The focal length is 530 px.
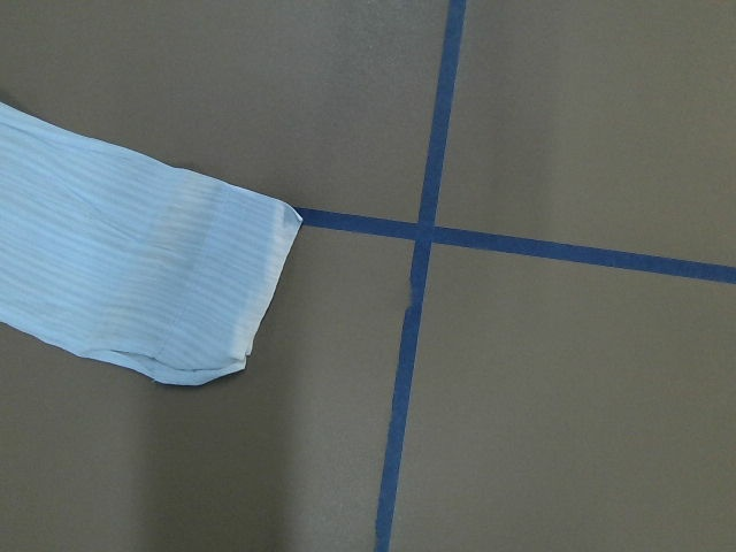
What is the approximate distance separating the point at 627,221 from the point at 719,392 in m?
0.120

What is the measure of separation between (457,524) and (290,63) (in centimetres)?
29.6

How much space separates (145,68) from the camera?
311mm

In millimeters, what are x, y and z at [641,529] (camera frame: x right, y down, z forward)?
(169, 159, 330)

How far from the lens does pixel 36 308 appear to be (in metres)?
0.312

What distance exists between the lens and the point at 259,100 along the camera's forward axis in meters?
0.314

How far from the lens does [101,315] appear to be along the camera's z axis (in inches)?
12.13

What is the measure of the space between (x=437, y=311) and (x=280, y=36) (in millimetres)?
188

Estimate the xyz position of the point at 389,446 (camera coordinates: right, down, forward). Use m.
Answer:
(0.012, 0.105, 0.323)

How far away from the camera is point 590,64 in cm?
31.8

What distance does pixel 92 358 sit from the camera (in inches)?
12.35

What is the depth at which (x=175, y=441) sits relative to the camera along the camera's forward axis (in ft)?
1.053

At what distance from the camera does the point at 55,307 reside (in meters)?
0.312

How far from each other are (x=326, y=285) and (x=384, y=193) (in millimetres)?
65

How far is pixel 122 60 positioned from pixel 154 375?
18.6 cm

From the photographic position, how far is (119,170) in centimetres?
31.2

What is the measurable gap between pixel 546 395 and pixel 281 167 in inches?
8.33

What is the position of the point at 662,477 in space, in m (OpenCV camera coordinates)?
(0.182, 0.126, 0.329)
